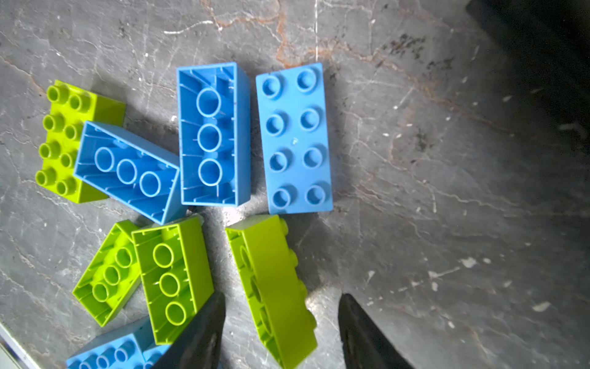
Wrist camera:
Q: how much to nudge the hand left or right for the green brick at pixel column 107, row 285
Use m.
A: left 0.116 m
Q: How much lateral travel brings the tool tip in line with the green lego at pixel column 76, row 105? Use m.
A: left 0.118 m
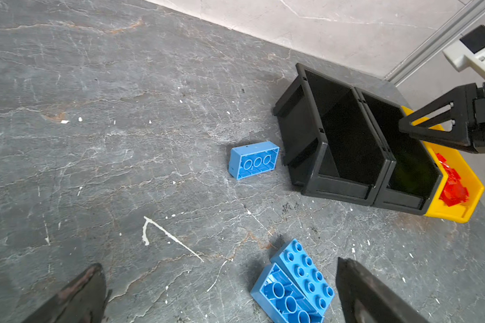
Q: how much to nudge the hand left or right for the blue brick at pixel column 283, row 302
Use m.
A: right 0.055 m
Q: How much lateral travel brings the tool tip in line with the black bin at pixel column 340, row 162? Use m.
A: right 0.192 m
